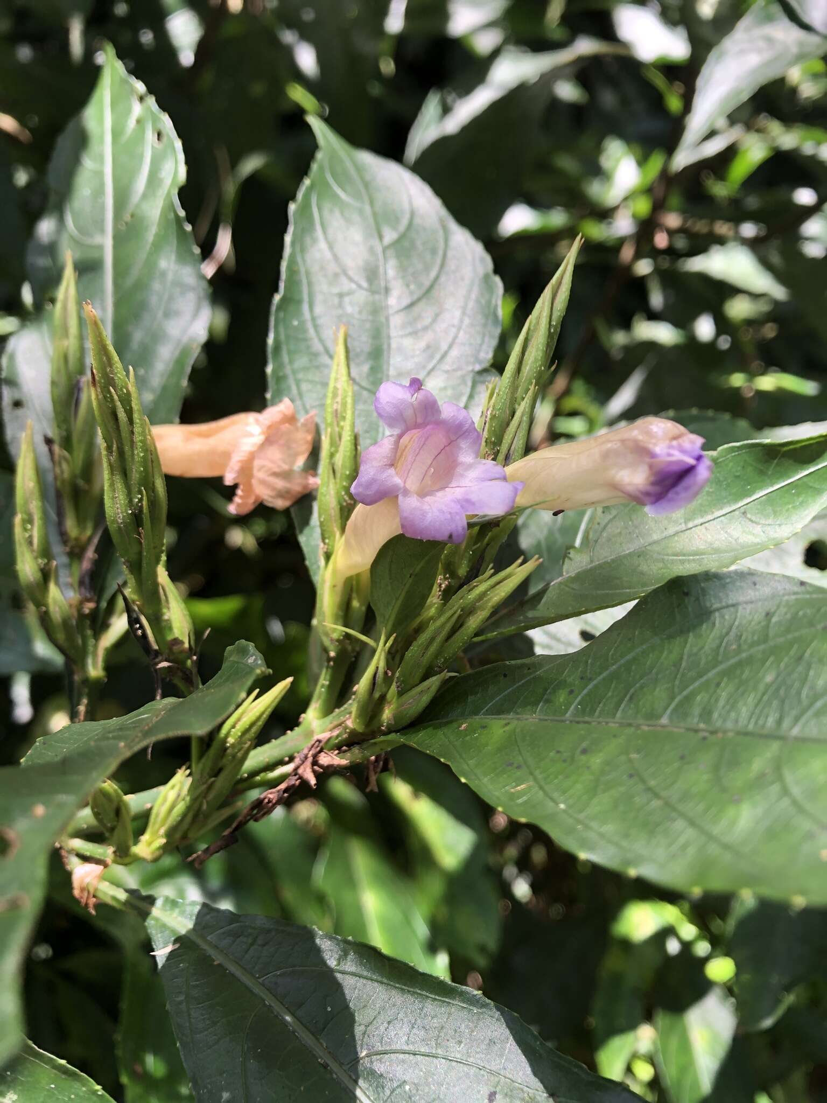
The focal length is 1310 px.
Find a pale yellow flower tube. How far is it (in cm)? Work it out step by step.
Location: (616, 470)
Edge pixels: (511, 481), (707, 459)
Apparent size = sqrt((707 - 511)^2 + (481 - 459)^2) = 197 px
True size ≈ 3.2 cm
Depth = focal length * true size / apparent size = 1310 * 3.2 / 197 = 21.3 cm
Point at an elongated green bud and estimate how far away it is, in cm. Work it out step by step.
Location: (337, 449)
Edge pixels: (329, 555), (344, 328)
Apparent size = sqrt((344 - 329)^2 + (555 - 328)^2) = 227 px
True size ≈ 4.1 cm
Depth = focal length * true size / apparent size = 1310 * 4.1 / 227 = 23.7 cm
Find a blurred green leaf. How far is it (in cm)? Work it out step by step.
Location: (491, 124)
Edge pixels: (438, 194), (583, 35)
Apparent size = sqrt((583 - 438)^2 + (194 - 35)^2) = 215 px
True size ≈ 6.3 cm
Depth = focal length * true size / apparent size = 1310 * 6.3 / 215 = 38.4 cm
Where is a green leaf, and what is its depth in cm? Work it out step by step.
Location: (377, 287)
Edge pixels: (321, 121), (384, 432)
Apparent size = sqrt((384 - 321)^2 + (432 - 121)^2) = 317 px
True size ≈ 7.0 cm
Depth = focal length * true size / apparent size = 1310 * 7.0 / 317 = 28.9 cm
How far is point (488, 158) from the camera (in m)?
0.377
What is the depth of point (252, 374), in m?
0.420
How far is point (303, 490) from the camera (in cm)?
26.1
